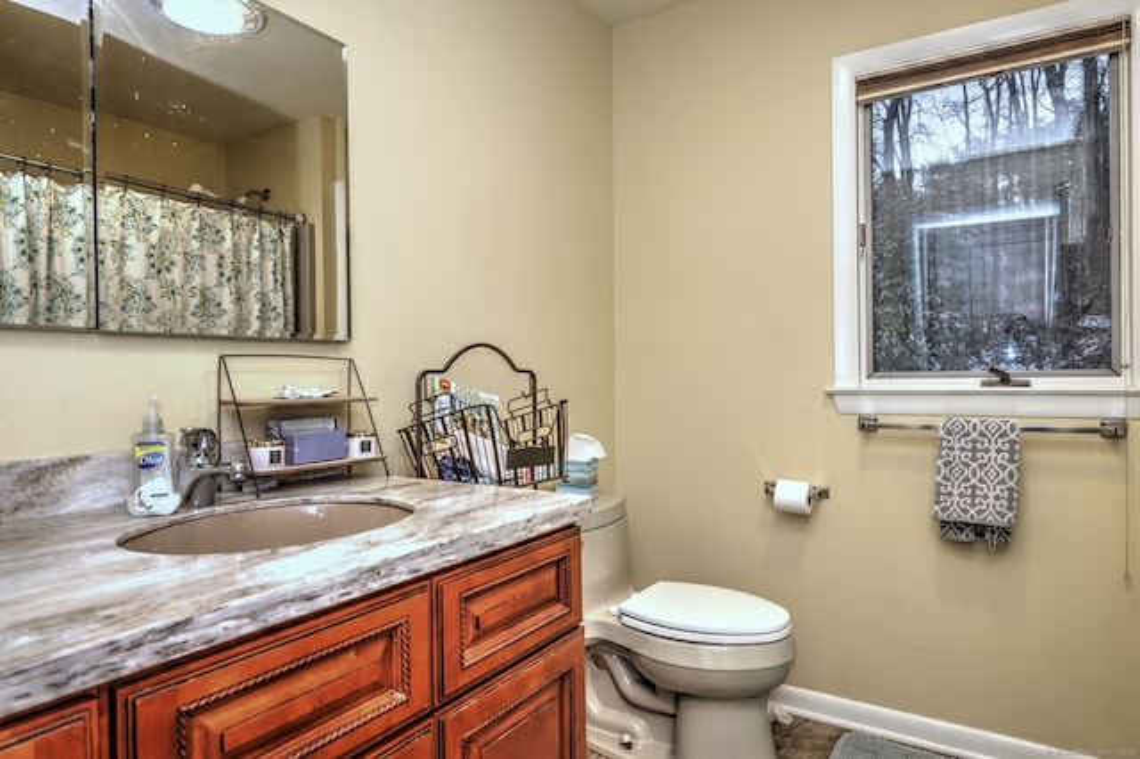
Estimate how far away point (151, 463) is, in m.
1.05
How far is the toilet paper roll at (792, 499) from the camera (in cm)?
209.6
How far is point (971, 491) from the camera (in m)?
1.84
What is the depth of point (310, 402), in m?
1.38
